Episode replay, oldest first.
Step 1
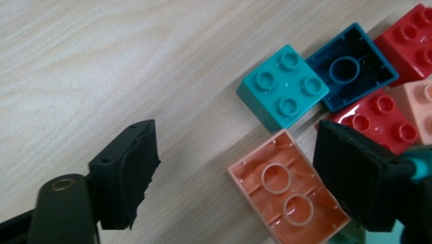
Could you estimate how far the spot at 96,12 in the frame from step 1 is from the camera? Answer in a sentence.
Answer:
The photo places the spot at 96,12 in the frame from step 1 at a depth of 0.127 meters.
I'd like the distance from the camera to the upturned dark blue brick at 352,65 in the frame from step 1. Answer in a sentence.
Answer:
From the lens, the upturned dark blue brick at 352,65 in the frame from step 1 is about 0.109 meters away.
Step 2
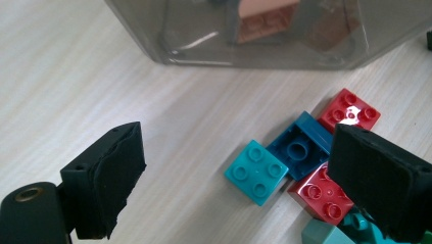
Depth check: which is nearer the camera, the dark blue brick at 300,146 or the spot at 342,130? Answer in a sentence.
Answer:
Comparing how far the dark blue brick at 300,146 and the spot at 342,130 are from the camera, the nearer is the spot at 342,130.
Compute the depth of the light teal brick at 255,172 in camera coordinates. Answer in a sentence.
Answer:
In this image, the depth of the light teal brick at 255,172 is roughly 0.146 meters.
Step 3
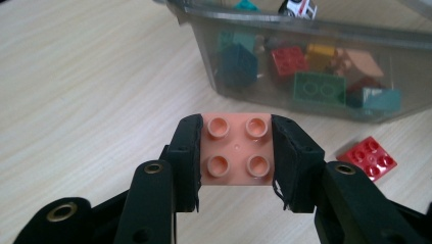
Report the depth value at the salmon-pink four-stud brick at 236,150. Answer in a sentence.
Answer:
The range from the camera to the salmon-pink four-stud brick at 236,150 is 0.098 meters.
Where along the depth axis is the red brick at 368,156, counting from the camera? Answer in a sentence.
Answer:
The scene depth at the red brick at 368,156 is 0.194 meters.
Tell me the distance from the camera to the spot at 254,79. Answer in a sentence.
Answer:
Relative to the camera, the spot at 254,79 sits at a depth of 0.186 meters.
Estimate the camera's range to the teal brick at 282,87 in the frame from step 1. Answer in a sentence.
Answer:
From the lens, the teal brick at 282,87 in the frame from step 1 is about 0.107 meters away.
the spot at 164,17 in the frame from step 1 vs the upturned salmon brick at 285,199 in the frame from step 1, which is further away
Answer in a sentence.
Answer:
Between the spot at 164,17 in the frame from step 1 and the upturned salmon brick at 285,199 in the frame from step 1, the object deeper in the scene is the spot at 164,17 in the frame from step 1.
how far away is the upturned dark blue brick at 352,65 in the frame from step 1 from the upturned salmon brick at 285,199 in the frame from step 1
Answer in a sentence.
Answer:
The actual distance between the upturned salmon brick at 285,199 in the frame from step 1 and the upturned dark blue brick at 352,65 in the frame from step 1 is close to 0.074 meters.
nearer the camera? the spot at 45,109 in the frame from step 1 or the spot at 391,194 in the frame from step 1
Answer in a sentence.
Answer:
Looking at the spot at 45,109 in the frame from step 1 and the spot at 391,194 in the frame from step 1, what sits nearer the lens is the spot at 391,194 in the frame from step 1.
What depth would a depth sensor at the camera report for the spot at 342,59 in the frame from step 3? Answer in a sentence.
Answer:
The camera sees the spot at 342,59 in the frame from step 3 at a depth of 0.135 meters.
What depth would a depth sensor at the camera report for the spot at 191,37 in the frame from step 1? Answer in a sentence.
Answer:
From the look of it, the spot at 191,37 in the frame from step 1 is 0.128 meters from the camera.
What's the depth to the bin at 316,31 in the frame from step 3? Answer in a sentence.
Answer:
Along the camera's viewing axis, the bin at 316,31 in the frame from step 3 is 0.110 meters out.
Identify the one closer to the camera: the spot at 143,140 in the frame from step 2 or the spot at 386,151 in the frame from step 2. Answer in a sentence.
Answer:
Comparing how far the spot at 143,140 in the frame from step 2 and the spot at 386,151 in the frame from step 2 are from the camera, the nearer is the spot at 386,151 in the frame from step 2.
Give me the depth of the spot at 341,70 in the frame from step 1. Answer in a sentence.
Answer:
Along the camera's viewing axis, the spot at 341,70 in the frame from step 1 is 0.114 meters out.
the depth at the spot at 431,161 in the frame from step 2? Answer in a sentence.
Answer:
The range from the camera to the spot at 431,161 in the frame from step 2 is 0.166 meters.
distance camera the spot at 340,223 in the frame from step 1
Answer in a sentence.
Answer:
Relative to the camera, the spot at 340,223 in the frame from step 1 sits at a depth of 0.094 meters.
